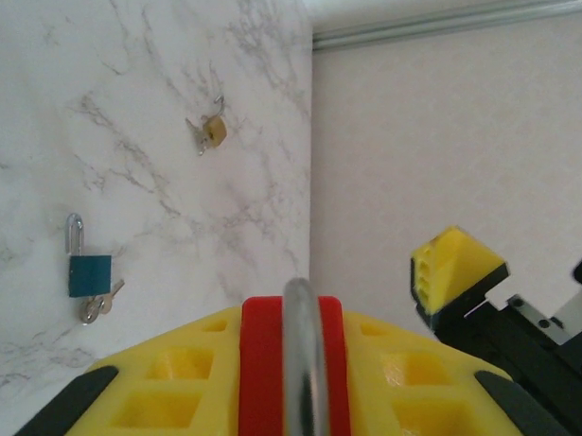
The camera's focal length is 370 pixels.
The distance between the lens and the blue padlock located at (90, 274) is 22cm.
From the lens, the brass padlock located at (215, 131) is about 37cm away.
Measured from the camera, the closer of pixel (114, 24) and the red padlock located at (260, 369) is the red padlock located at (260, 369).
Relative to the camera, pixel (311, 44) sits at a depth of 80cm.
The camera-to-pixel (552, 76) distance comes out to 70cm.
